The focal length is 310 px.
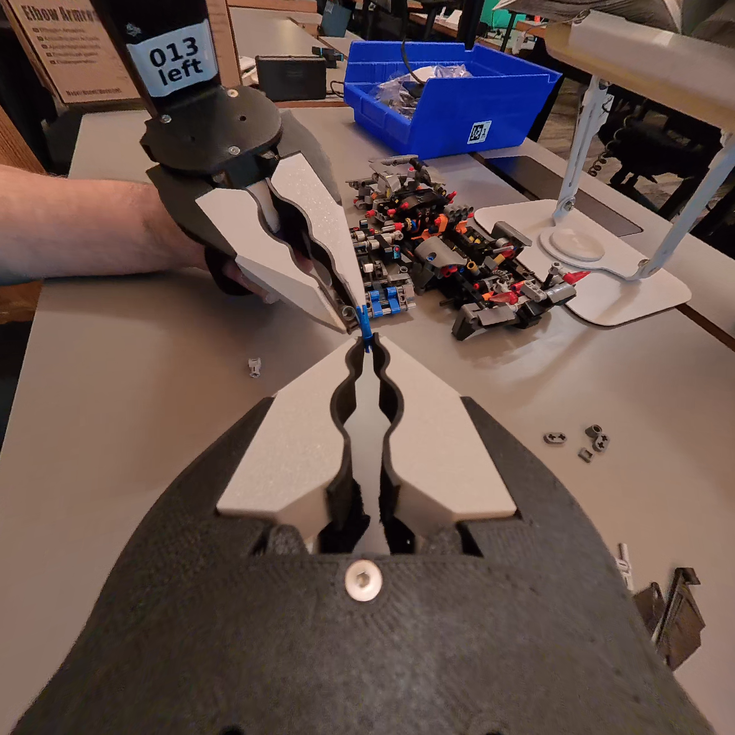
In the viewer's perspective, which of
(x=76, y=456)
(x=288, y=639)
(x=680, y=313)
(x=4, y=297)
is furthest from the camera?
(x=4, y=297)

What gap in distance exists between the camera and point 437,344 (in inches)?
10.67

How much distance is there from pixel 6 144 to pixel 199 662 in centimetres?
81.5

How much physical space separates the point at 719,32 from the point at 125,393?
46.9 centimetres

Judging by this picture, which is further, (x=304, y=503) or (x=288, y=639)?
(x=304, y=503)

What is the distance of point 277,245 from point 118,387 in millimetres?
165

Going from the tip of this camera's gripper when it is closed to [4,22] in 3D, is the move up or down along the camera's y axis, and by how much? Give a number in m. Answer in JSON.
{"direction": "up", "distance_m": 0.629}

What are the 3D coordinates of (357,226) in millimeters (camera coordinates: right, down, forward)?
(-12, -170, 371)

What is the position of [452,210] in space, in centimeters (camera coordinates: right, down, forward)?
(8.1, -15.0, 29.5)

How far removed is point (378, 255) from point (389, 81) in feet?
1.398

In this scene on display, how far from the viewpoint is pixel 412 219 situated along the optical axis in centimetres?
34.0

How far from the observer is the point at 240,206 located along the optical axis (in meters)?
0.160

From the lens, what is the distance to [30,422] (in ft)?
0.650

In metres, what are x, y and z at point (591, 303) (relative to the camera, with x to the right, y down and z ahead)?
(0.231, -0.066, 0.318)

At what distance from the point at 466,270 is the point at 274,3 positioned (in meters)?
1.794

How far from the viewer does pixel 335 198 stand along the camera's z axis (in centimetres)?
16.8

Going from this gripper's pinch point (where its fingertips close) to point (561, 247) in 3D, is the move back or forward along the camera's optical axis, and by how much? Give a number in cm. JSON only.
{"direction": "forward", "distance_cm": 20.9}

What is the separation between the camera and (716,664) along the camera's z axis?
15.7cm

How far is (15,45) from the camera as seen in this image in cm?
59.8

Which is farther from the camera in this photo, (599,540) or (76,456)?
(76,456)

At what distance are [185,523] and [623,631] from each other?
77mm

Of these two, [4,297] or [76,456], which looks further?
[4,297]

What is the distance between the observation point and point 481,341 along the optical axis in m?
0.278

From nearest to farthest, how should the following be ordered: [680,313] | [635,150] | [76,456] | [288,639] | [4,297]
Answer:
1. [288,639]
2. [76,456]
3. [680,313]
4. [4,297]
5. [635,150]

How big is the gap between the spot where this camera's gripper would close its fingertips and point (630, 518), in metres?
0.206

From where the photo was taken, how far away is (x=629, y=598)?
2.02 inches

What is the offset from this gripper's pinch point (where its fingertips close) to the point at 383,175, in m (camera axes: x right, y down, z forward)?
(0.017, -0.192, 0.181)
